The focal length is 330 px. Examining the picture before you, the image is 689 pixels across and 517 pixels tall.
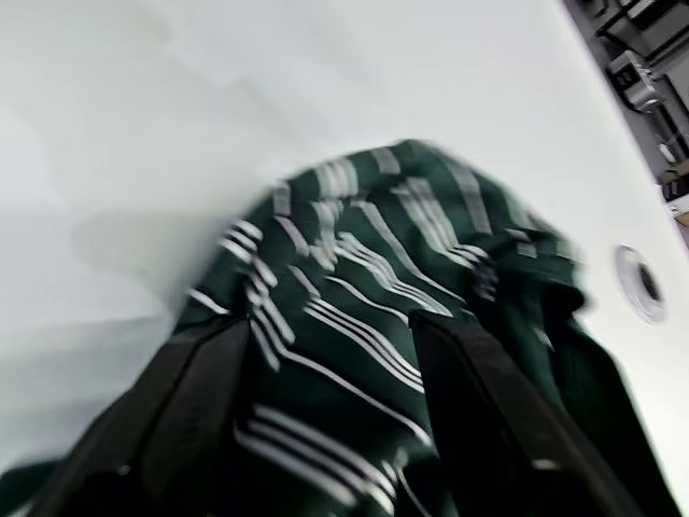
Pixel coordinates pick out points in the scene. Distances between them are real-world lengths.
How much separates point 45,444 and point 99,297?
4.1cm

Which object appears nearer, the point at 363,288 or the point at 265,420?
the point at 265,420

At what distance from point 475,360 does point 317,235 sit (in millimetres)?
73

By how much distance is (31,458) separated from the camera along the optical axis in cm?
8.4

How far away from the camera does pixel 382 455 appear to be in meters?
0.098

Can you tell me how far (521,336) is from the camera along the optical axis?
0.483 ft

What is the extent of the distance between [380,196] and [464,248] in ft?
0.159

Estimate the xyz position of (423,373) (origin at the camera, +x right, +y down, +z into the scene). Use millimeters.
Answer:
(23, 26, 92)

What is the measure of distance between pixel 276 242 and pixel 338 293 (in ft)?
0.090

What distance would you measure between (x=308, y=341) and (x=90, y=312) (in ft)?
0.215

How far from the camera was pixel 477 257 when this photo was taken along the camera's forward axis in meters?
0.156

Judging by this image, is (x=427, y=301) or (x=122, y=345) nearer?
(x=122, y=345)

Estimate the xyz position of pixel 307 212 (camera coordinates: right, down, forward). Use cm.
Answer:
(-1.3, -2.5, 12.0)

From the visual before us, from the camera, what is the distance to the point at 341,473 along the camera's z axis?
3.65 inches

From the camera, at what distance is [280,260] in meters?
0.110

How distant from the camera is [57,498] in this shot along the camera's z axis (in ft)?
0.156

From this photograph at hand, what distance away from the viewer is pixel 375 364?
0.339 feet

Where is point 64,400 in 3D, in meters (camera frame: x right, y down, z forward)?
(-0.077, 0.033, 0.090)

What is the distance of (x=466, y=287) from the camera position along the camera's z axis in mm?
152

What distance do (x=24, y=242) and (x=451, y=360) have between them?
123 millimetres

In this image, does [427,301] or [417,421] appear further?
[427,301]
